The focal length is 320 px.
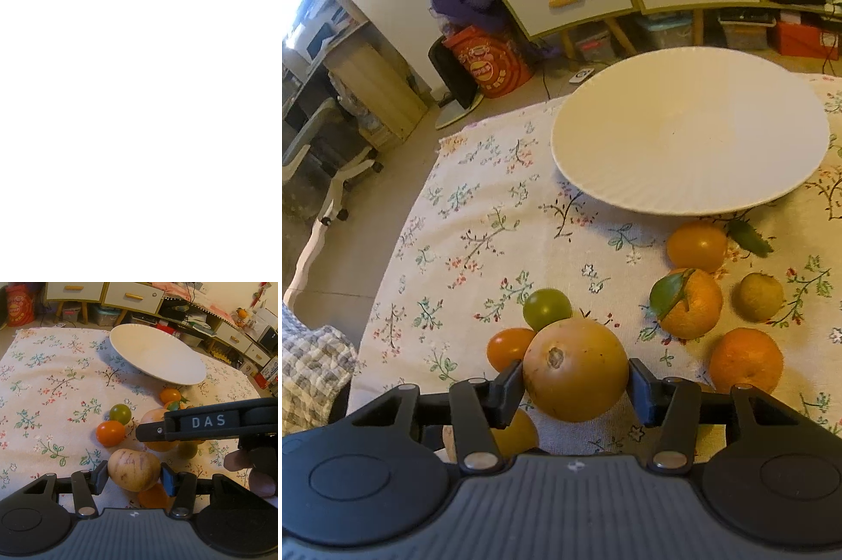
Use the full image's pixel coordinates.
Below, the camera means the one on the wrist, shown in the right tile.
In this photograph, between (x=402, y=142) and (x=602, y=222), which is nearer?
(x=602, y=222)

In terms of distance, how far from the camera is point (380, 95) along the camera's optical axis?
1249 millimetres

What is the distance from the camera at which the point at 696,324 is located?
0.15 metres

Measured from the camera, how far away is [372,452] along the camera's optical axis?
0.160ft

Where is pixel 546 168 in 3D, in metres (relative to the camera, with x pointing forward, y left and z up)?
(0.272, 0.014, 0.099)

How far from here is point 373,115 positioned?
49.79 inches

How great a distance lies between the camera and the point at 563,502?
0.139 ft

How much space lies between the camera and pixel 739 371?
124 mm

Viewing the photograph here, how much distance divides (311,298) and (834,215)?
1.79 m

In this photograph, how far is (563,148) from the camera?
222mm

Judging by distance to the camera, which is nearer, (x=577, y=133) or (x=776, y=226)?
(x=776, y=226)

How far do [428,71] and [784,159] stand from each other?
1.75m

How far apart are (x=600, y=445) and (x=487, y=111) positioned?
1264mm

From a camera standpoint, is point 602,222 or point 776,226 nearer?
point 776,226

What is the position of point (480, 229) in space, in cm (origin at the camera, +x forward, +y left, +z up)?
(27.8, 7.2, 4.6)

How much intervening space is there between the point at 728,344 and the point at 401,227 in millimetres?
1136

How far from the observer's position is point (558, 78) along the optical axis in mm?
1001
